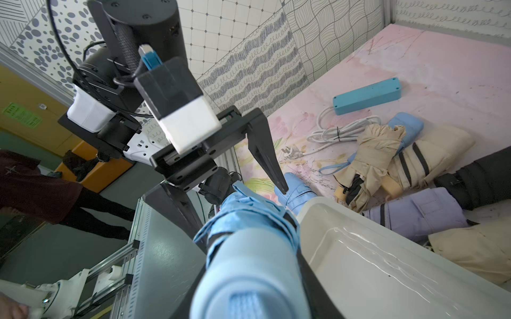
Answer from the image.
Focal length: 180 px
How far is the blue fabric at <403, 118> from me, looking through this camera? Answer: 15.5 inches
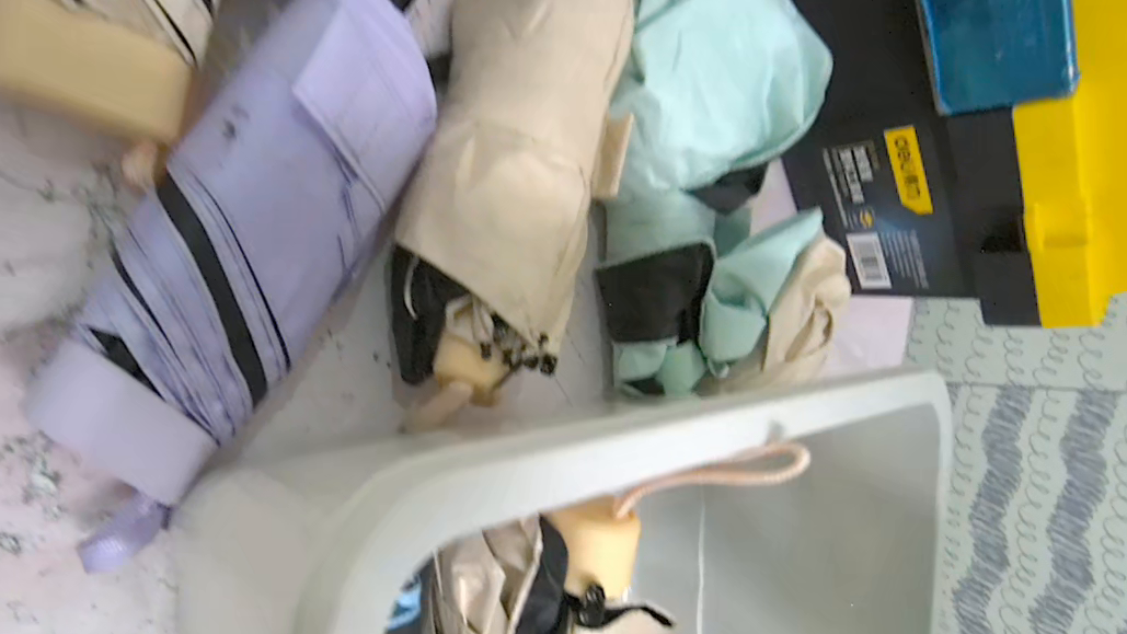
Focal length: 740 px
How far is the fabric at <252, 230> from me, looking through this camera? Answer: 8.4 inches
